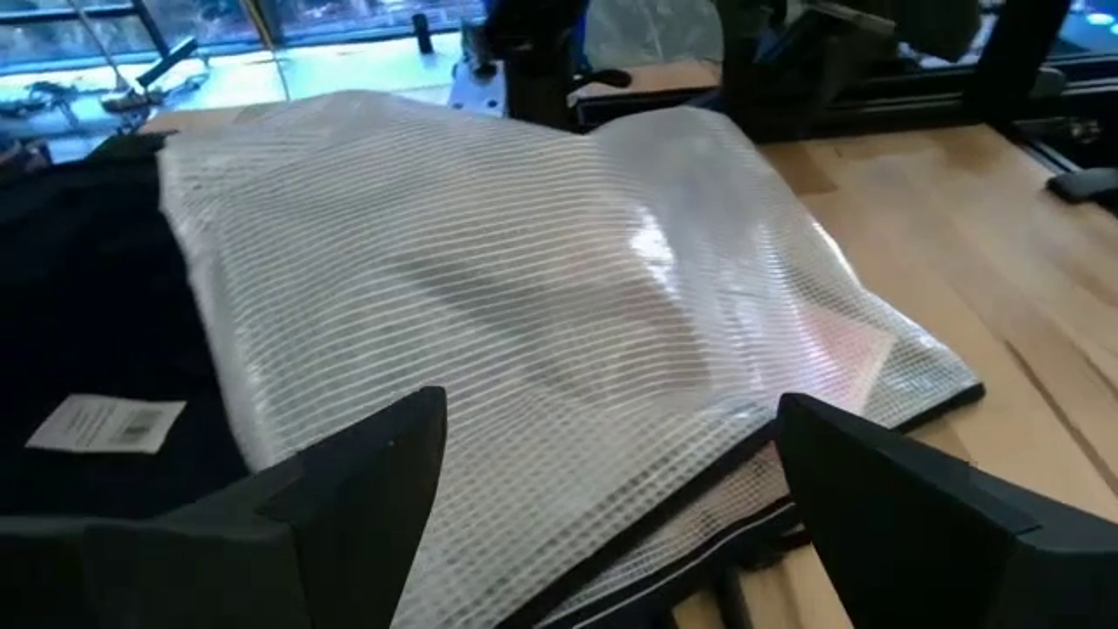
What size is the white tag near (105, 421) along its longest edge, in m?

Roughly 0.066 m at its longest.

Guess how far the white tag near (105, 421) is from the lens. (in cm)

I'd say 29.1 cm.

